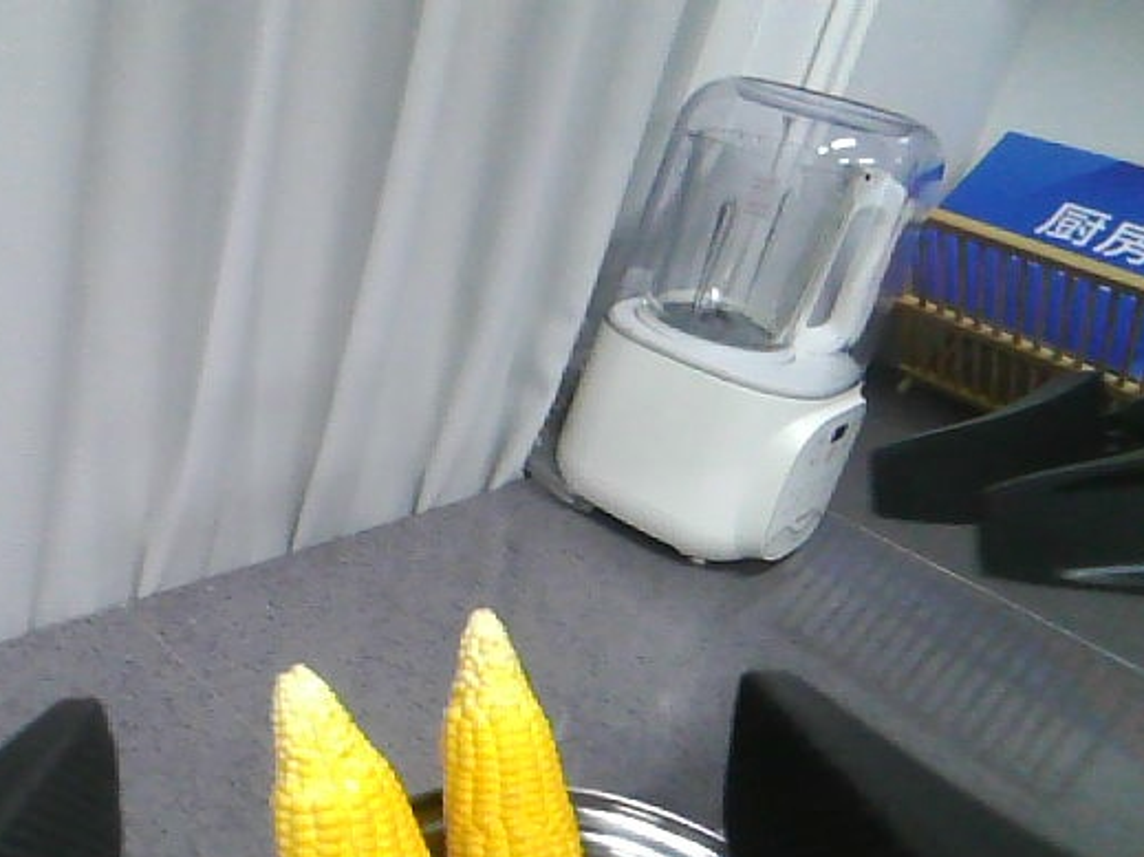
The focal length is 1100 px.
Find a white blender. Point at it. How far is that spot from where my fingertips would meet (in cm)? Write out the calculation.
Where the fingertips would meet: at (421, 753), depth ≈ 12.0 cm
White blender: at (715, 417), depth ≈ 84.0 cm
Ahead = object depth - fingertip depth = 84.0 - 12.0 = 72.0 cm
Right of the fingertips ≈ 22.6 cm
Down from the fingertips ≈ -7.8 cm
Total distance = √(ahead² + right² + down²) = √(72.0² + 22.6² + (-7.8)²) = 75.9 cm
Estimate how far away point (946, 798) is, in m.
0.090
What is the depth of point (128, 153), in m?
0.563
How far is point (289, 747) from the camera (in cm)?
31.7
